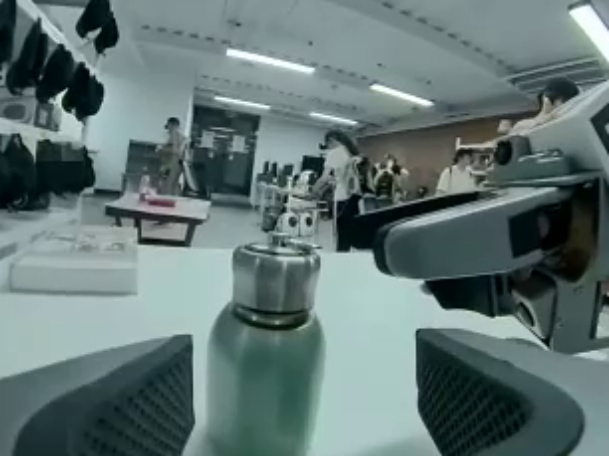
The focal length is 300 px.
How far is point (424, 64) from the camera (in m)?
4.003
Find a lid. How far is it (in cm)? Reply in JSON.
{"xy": [275, 279], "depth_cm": 15.0}
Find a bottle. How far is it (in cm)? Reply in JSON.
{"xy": [267, 347], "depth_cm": 14.3}
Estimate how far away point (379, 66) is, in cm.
435.9
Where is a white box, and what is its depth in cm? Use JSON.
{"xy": [76, 257], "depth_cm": 35.9}
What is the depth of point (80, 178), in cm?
139.4
